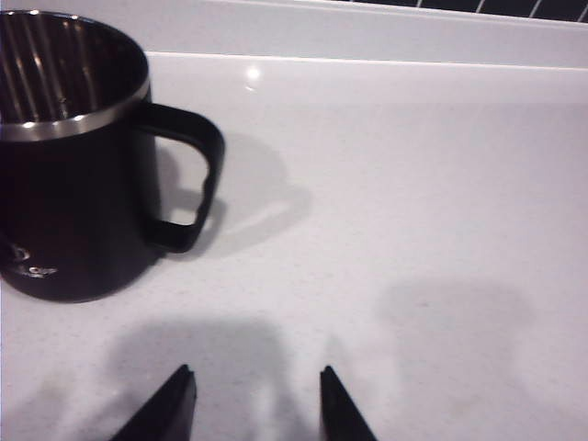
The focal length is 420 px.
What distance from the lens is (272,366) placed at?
0.206 meters

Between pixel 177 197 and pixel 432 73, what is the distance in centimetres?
33.6

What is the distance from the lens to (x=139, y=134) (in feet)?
0.547

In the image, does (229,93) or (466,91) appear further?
(466,91)

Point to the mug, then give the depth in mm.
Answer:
(74, 175), 154 mm

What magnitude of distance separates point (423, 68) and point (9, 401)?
1.530 ft

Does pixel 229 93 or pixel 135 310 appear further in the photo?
pixel 229 93

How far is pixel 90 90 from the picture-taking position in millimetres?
195

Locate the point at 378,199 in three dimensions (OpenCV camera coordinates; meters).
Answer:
(0.058, -0.014, 0.306)

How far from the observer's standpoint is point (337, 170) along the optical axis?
320mm

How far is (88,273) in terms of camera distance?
0.194m

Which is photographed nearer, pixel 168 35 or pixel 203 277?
pixel 203 277

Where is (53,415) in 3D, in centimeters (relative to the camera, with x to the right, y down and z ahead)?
(-10.2, 8.2, 17.4)

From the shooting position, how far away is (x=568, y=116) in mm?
462

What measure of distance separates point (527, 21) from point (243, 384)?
50.9 cm

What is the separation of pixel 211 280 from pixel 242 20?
265 mm

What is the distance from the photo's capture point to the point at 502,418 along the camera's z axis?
0.683ft

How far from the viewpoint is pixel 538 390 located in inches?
8.76
